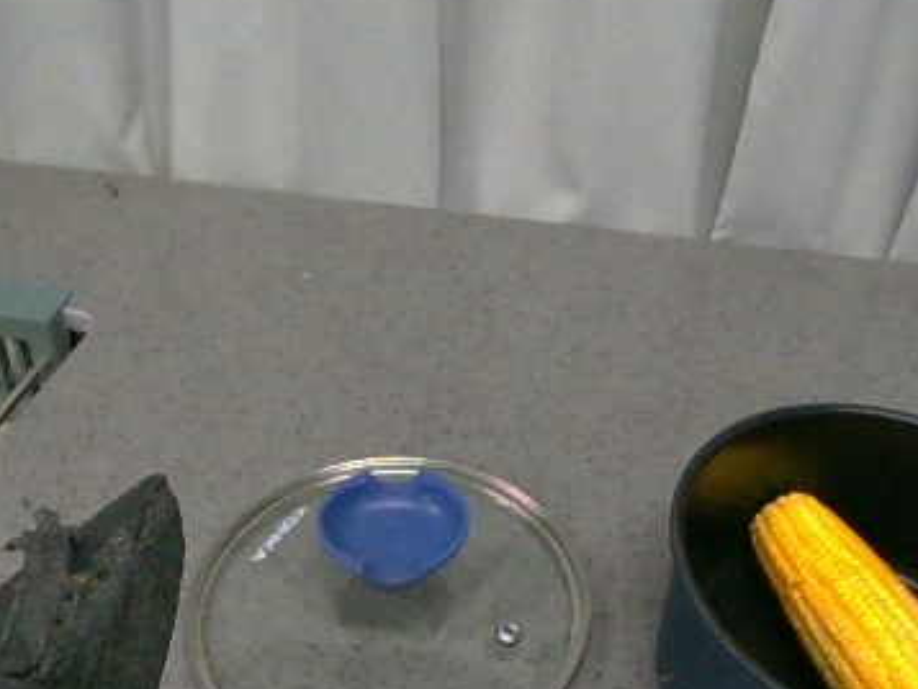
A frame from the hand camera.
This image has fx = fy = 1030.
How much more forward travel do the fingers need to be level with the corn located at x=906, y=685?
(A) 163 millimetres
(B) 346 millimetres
A
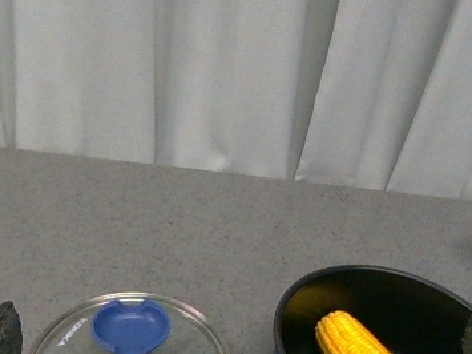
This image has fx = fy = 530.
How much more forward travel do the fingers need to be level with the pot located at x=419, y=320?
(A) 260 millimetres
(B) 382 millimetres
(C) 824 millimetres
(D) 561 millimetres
A
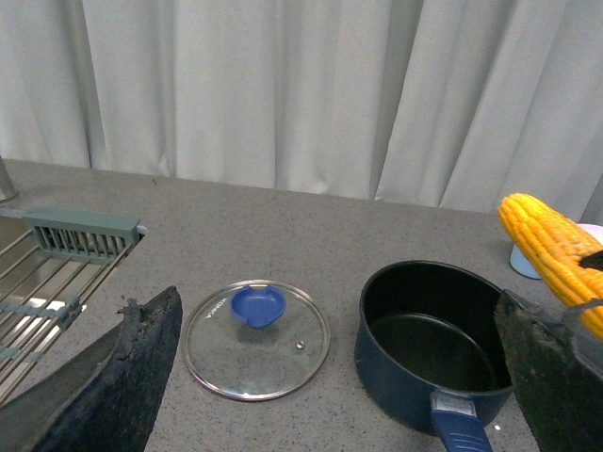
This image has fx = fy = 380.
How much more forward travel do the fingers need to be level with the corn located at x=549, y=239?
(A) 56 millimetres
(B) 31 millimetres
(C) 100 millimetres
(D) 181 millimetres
D
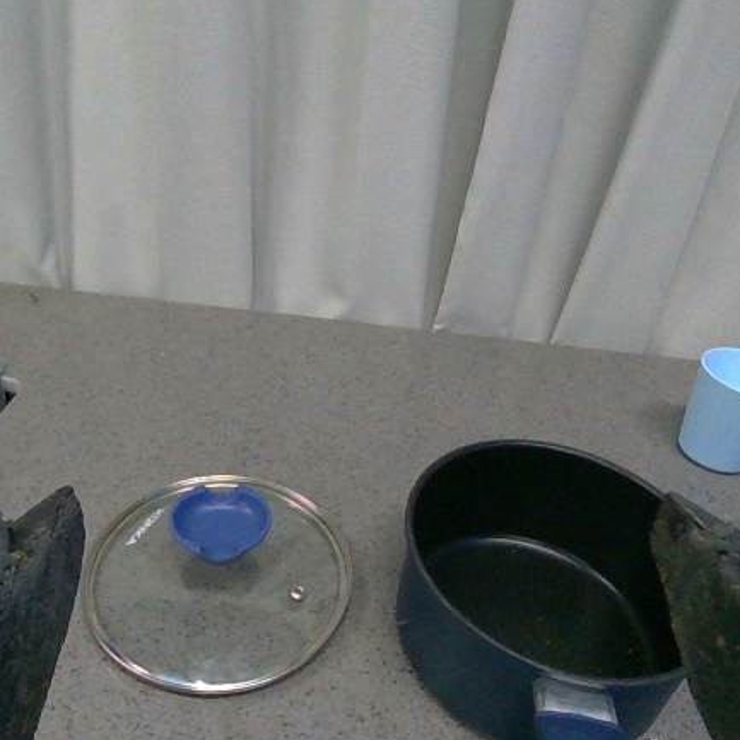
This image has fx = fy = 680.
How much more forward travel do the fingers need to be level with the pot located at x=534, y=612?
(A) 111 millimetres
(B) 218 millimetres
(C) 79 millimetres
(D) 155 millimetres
B
